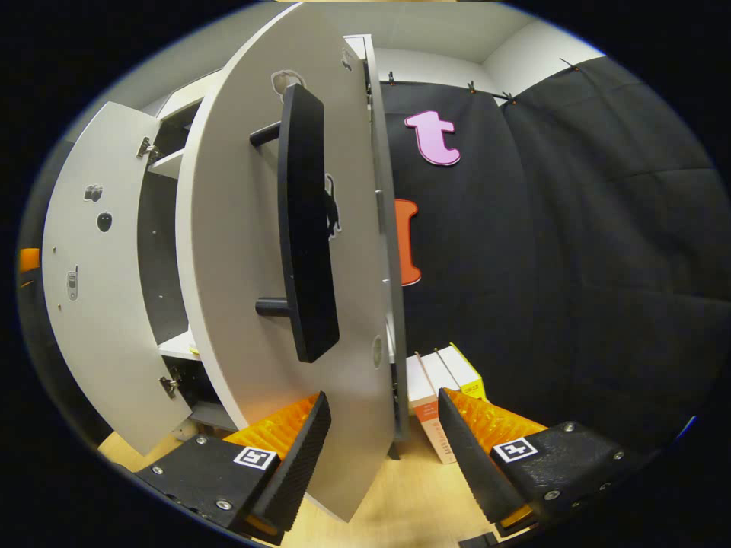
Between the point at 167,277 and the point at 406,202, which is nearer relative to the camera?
the point at 167,277

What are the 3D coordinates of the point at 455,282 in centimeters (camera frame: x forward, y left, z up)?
(78.7, -30.8, -3.3)

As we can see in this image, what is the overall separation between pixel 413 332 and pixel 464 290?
24.3 centimetres

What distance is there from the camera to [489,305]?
2.532 ft

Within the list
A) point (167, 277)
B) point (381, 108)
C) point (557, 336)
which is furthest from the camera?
point (557, 336)

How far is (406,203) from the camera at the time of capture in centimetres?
78.6

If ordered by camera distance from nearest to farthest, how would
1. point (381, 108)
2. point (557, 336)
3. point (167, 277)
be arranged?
point (381, 108) → point (167, 277) → point (557, 336)

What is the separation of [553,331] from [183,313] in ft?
3.902

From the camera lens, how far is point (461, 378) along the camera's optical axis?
35.0cm

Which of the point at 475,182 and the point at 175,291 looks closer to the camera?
the point at 175,291

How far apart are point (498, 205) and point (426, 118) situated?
19.32 inches

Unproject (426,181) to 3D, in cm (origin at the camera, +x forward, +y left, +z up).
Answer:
(78.0, -21.0, 37.1)

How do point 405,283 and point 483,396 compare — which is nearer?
point 483,396

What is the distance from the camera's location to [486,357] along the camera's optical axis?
0.773 m

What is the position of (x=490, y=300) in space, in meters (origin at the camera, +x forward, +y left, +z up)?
(0.770, -0.441, -0.103)

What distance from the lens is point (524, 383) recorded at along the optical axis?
2.397 ft

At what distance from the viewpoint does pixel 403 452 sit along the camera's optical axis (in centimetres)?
42.8

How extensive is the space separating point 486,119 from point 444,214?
586 millimetres

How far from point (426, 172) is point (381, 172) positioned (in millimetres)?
568

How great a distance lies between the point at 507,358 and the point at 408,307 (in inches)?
18.02

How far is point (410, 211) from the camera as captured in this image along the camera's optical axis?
2.582ft

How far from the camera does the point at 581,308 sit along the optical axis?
57.5 cm

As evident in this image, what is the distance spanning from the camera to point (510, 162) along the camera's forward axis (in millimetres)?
746
